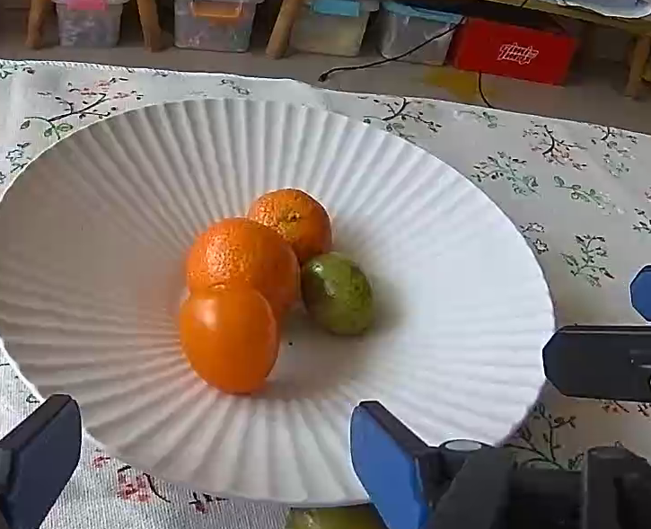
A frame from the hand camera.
How far would I have to move to get from the spot at pixel [392, 277] to the spot at pixel [133, 456] in a straight line (inches)?
Answer:
5.8 inches
How far would I have to move to get from the spot at pixel [15, 506] to the spot at pixel [312, 136] in a straight line (inches)?
Answer:
9.8 inches
How far would I have to move to get from the spot at pixel [271, 134] to the spot at pixel [428, 375] in a straight line (inches)?
Answer:
5.6 inches
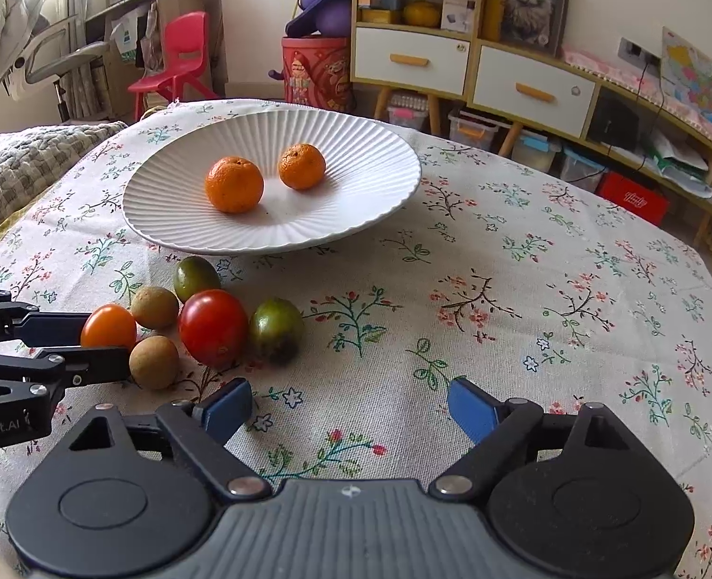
How far would I have to move to get from the spot at pixel [438, 154] to the spot at pixel [392, 324] in a straight line (inches)?
Answer:
8.9 inches
How far would I have to move to get from the spot at pixel [476, 229] to the spot at pixel [210, 16] in a straight line (inches)?
Answer:
71.1 inches
How far would I have to move to get from the spot at pixel [233, 515] to the spot at pixel [608, 340] in a straight line (inches)?
Answer:
9.2 inches
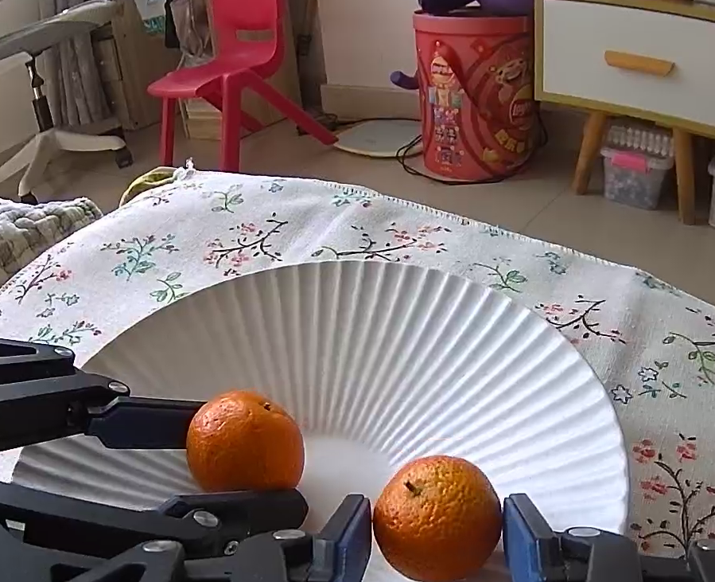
How far would I have to move to get from the spot at pixel [623, 222] to the spot at pixel [164, 362] in a straight line (inches)?
Answer:
38.5 inches
How far would I have to move to get from the spot at pixel [235, 255] to the spot at pixel [317, 153] in a straight line (inches)?
Answer:
44.3 inches
How far would I have to move to get from the spot at pixel [344, 12] to the spot at pixel [542, 227] in a straight line (inches)?
Answer:
36.2 inches
